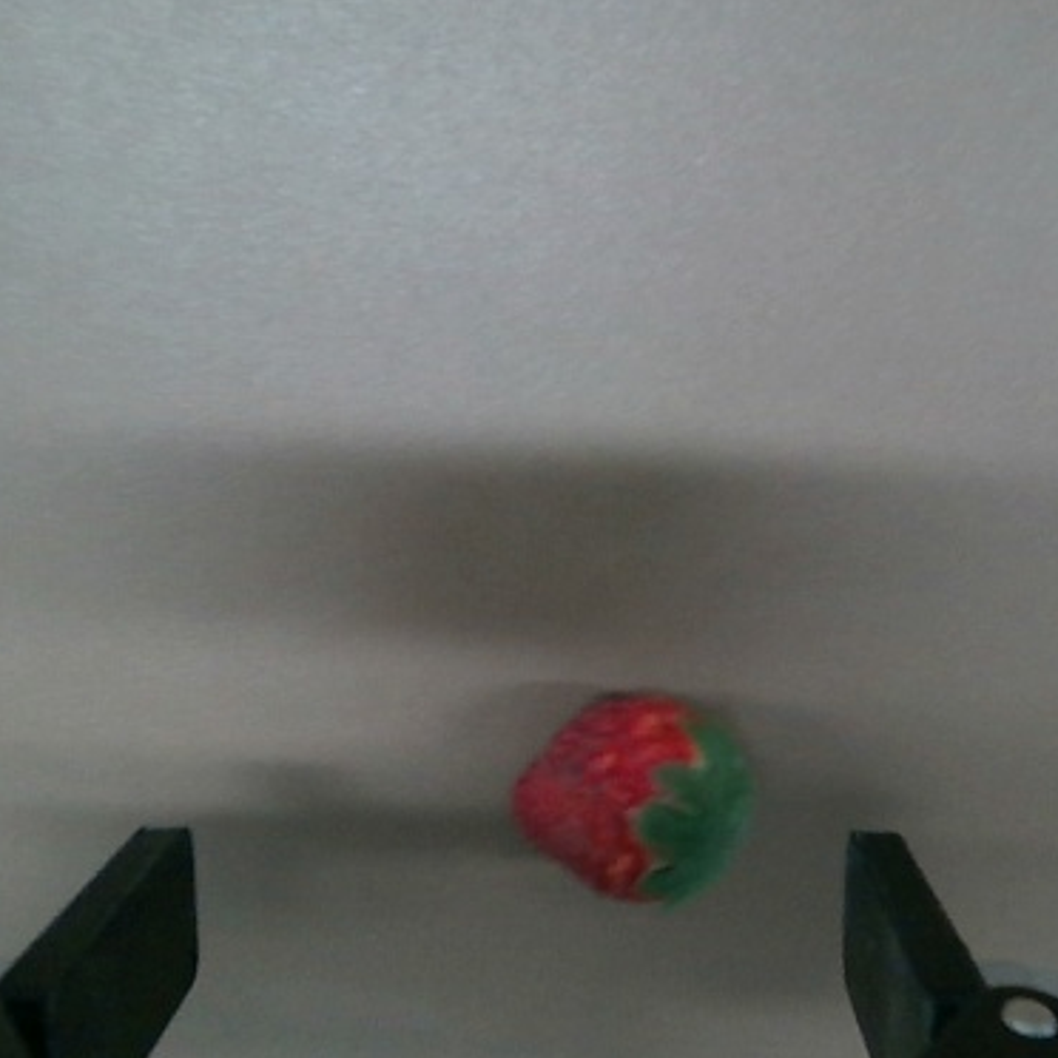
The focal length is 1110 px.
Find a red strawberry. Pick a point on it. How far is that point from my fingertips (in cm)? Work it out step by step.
Where the fingertips would meet: pixel (522, 855), depth ≈ 16.4 cm
Red strawberry: pixel (635, 794), depth ≈ 17.4 cm
Ahead = object depth - fingertip depth = 17.4 - 16.4 = 1.0 cm
Right of the fingertips ≈ 1.7 cm
Down from the fingertips ≈ -0.6 cm
Total distance = √(ahead² + right² + down²) = √(1.0² + 1.7² + (-0.6)²) = 2.1 cm
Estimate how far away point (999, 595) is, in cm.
19.2
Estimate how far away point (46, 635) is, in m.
0.18
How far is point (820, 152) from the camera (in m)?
0.18
